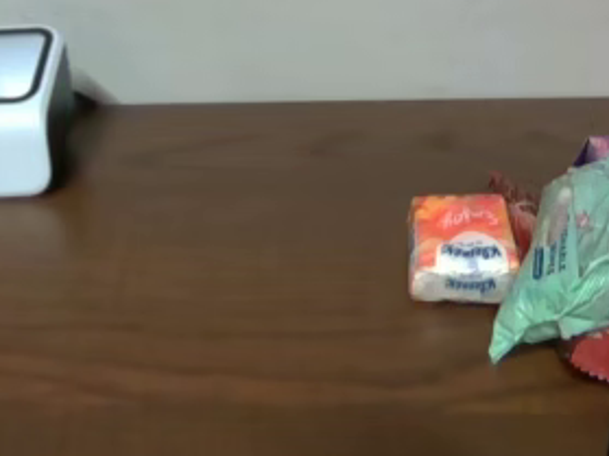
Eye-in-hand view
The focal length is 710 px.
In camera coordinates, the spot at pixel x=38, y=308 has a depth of 37.7 cm.
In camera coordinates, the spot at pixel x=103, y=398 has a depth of 32.5 cm.
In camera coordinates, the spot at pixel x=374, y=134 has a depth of 55.8 cm.
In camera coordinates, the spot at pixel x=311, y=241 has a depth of 43.5 cm.
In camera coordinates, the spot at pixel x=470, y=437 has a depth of 31.1 cm.
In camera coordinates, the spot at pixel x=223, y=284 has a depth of 39.6 cm.
